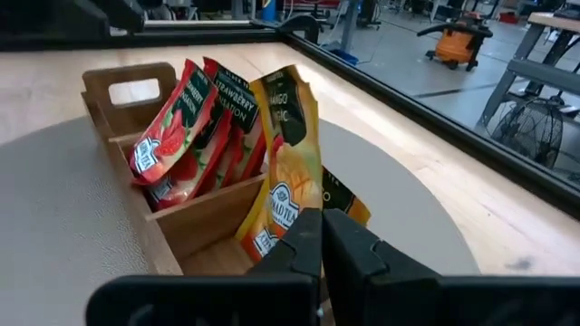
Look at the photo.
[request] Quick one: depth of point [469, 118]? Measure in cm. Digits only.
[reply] 235.9
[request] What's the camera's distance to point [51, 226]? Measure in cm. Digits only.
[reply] 18.5
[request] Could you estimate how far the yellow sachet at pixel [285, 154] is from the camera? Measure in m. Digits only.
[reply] 0.139
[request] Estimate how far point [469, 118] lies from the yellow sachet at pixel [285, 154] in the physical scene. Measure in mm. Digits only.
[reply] 2680
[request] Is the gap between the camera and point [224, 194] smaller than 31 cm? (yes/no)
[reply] Yes
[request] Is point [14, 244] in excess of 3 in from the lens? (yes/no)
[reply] Yes
